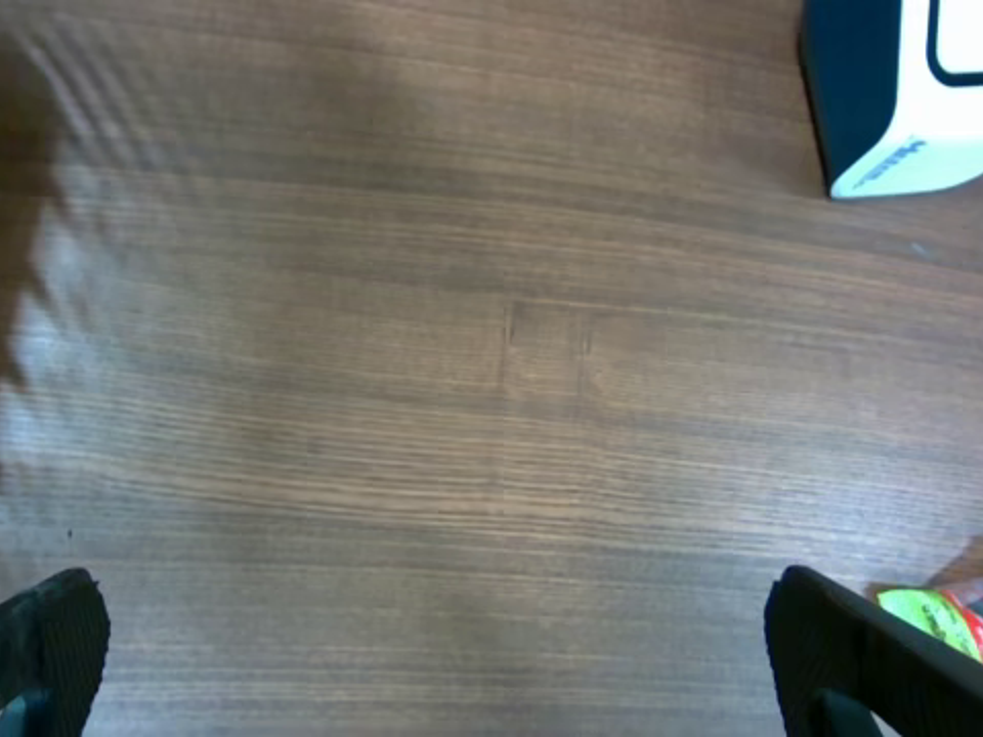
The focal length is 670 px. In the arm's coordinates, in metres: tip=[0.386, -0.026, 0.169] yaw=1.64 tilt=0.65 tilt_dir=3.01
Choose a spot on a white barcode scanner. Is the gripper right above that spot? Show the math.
White barcode scanner: pixel (941, 74)
Where the gripper would land: (372, 532)
Gap right in the image ≈ 0.228 m
Gap up in the image ≈ 0.189 m
Image right, in the arm's axes = (cos(yaw), sin(yaw)) = (cos(1.64), sin(1.64)) = (-0.069, 0.998)
Image up, in the arm's axes = (-sin(yaw), cos(yaw)) = (-0.998, -0.069)
Move = gap right × image right + gap up × image up = 0.228 × (-0.069, 0.998) + 0.189 × (-0.998, -0.069) = (-0.204, 0.215) m
Target = tip + move = (0.386, -0.026) + (-0.204, 0.215) = (0.182, 0.189) m
Distance to move = √((-0.204)² + 0.215²) = 0.296 m
Lined up (within 0.02 m)? 0.296 ≥ 0.02, so no
